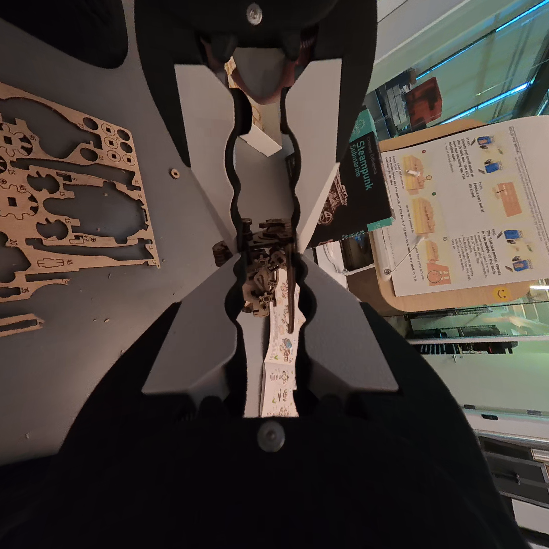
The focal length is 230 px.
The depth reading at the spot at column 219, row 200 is 129 mm.
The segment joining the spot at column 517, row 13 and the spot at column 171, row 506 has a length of 5032 mm.
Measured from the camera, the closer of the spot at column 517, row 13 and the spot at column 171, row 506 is the spot at column 171, row 506.
